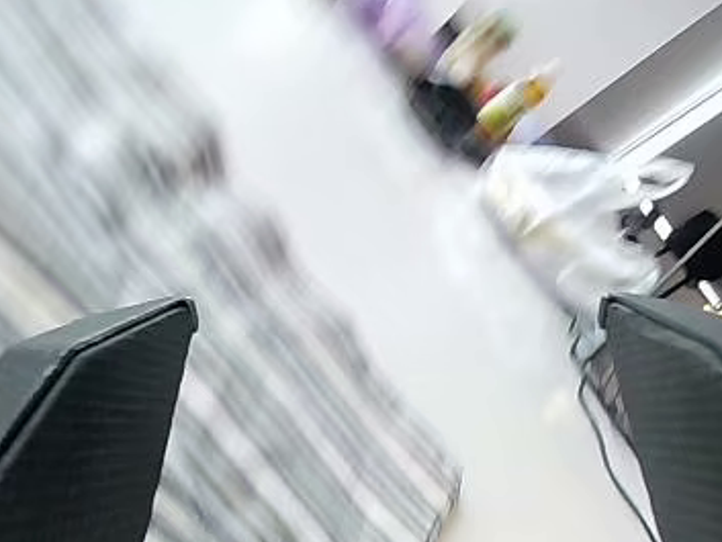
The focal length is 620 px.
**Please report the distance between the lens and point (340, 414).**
0.260 m, roughly.

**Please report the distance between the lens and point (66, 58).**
0.244 m, roughly.

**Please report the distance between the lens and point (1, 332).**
0.163 m, roughly.

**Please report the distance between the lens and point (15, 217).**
0.186 m, roughly.

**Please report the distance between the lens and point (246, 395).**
0.221 m, roughly.

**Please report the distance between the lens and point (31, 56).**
0.229 m, roughly.

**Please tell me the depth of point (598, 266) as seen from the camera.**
I'd say 0.753 m.

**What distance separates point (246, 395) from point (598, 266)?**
I get 0.630 m.

